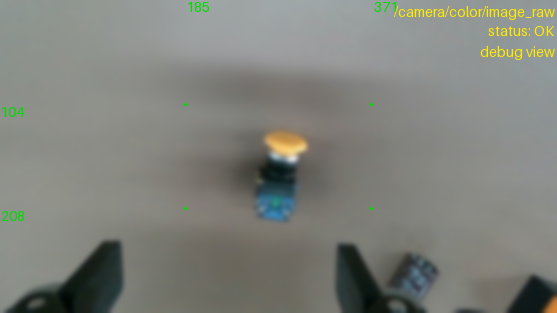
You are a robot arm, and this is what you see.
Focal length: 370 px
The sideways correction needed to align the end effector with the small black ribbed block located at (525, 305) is 29 cm to the right.
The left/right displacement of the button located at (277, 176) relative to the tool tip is 3 cm to the right.
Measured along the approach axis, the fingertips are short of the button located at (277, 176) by 17 cm.
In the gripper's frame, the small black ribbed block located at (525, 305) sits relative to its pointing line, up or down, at 16 cm down.
